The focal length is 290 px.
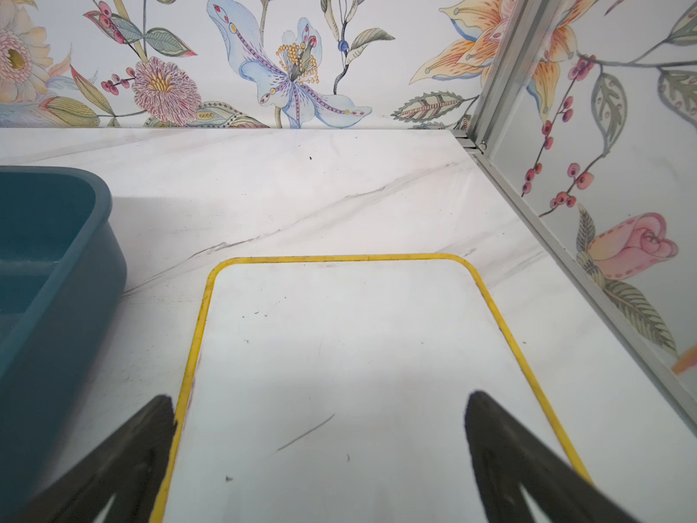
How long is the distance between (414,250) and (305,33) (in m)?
0.29

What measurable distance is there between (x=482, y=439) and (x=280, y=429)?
0.11m

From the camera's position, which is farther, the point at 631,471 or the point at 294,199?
the point at 294,199

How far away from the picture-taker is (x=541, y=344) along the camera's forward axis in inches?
8.93

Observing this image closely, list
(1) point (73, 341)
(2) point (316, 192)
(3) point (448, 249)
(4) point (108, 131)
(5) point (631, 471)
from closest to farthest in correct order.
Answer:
(1) point (73, 341)
(5) point (631, 471)
(3) point (448, 249)
(2) point (316, 192)
(4) point (108, 131)

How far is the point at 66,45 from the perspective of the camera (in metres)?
0.32

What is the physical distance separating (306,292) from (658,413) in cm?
23.2

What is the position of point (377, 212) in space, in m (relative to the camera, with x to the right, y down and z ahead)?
(0.028, -0.048, 0.307)

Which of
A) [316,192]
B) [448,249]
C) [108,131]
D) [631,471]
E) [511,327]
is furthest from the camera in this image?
[108,131]

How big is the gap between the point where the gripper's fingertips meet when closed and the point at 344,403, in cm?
8.8

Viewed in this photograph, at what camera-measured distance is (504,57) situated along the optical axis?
40.9cm

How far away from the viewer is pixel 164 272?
22.1 cm

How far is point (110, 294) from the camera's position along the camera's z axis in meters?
0.17

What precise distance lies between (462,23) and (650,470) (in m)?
0.43

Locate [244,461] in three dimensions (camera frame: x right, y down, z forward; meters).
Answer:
(-0.056, 0.098, 0.151)

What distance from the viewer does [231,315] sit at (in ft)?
0.67

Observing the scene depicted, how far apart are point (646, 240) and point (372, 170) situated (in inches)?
10.65

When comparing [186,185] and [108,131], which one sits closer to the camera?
[186,185]

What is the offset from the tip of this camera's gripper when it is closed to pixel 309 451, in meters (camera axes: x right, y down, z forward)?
(-0.011, 0.048, 0.063)

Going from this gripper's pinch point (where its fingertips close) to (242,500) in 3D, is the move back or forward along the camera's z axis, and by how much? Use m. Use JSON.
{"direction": "forward", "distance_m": 0.045}

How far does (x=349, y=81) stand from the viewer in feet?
1.32

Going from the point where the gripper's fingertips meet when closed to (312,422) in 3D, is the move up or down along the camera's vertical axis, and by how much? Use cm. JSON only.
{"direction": "down", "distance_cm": 3.8}

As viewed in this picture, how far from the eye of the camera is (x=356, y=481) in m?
0.15

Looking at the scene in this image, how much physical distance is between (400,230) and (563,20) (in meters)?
0.33

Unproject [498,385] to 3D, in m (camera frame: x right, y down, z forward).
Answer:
(0.094, 0.073, 0.201)

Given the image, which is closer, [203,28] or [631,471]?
[631,471]

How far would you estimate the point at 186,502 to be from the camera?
5.39 inches
